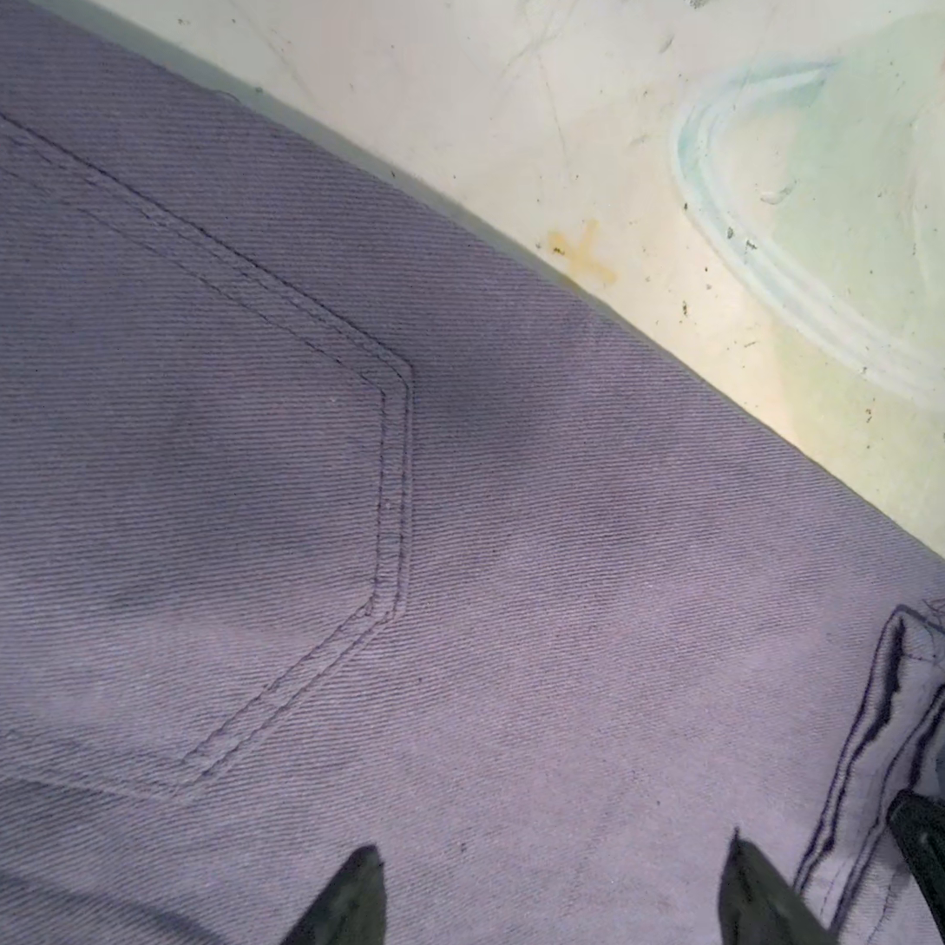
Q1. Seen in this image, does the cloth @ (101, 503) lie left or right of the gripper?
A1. left

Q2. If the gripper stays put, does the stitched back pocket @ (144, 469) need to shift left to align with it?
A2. no

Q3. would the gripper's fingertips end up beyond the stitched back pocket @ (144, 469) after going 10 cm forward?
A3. yes

